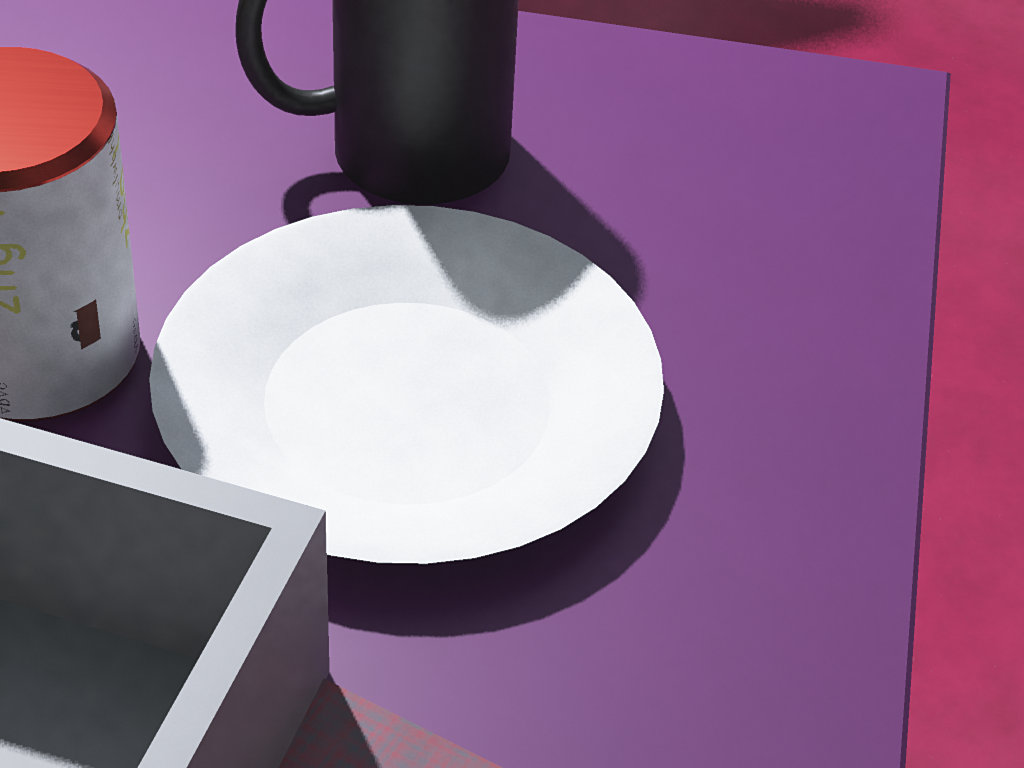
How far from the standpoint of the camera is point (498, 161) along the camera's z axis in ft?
2.793

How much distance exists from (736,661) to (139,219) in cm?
29.7

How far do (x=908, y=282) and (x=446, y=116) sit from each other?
0.186 metres

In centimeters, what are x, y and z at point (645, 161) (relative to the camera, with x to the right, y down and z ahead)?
(5.3, -8.9, 87.0)

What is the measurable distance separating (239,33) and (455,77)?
83 millimetres

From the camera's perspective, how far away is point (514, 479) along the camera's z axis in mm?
735

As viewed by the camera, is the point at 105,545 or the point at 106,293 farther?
the point at 106,293

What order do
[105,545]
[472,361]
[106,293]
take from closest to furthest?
[105,545] < [106,293] < [472,361]

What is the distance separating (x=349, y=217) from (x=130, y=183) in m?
0.097

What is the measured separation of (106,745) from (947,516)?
130.9 cm

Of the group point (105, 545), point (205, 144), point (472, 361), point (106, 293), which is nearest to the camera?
point (105, 545)

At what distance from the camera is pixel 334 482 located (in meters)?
0.733

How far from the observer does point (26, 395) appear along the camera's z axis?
73.8 centimetres

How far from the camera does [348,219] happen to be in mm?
809

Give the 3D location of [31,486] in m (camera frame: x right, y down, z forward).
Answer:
(-0.143, 0.030, 0.646)

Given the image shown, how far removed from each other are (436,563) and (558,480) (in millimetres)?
50

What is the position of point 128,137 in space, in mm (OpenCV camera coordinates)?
(-153, -98, 867)

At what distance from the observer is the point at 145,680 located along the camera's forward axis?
67.1 centimetres

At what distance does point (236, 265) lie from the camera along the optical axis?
78.8cm

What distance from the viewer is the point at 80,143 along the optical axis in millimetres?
688

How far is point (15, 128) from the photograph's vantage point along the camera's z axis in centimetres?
69.2

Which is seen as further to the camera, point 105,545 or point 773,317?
point 773,317

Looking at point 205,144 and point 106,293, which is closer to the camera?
point 106,293
